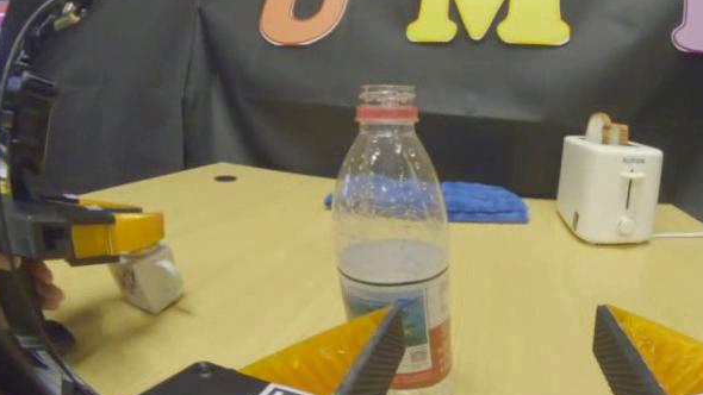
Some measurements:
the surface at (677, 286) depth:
30.1 centimeters
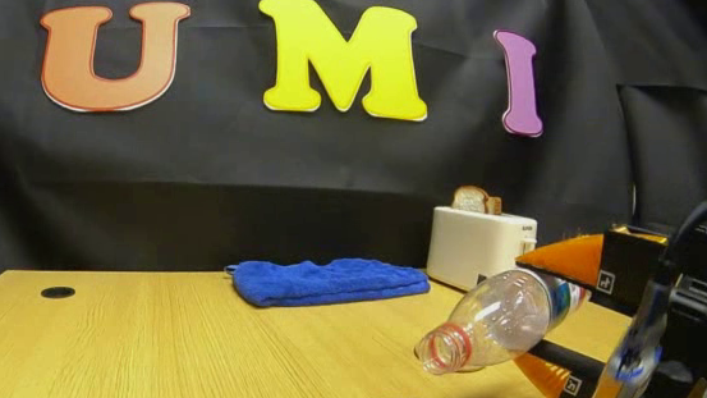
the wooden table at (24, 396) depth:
20.4 centimeters
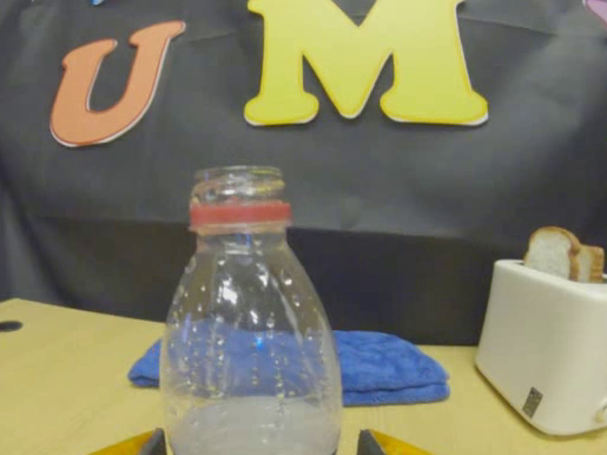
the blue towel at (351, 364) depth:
39.1 centimeters
